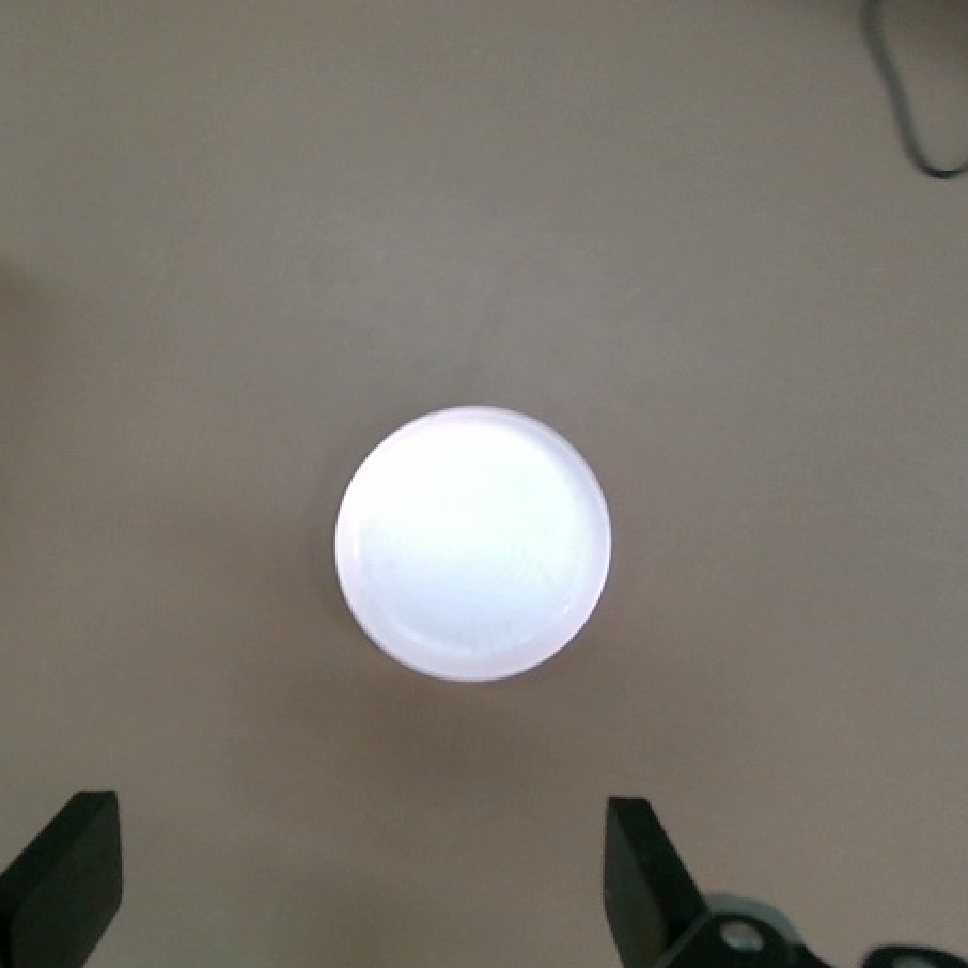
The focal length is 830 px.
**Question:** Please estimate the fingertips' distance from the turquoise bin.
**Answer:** There isn't a turquoise bin in this view.

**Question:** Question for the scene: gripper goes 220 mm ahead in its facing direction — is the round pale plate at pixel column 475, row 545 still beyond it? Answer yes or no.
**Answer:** yes

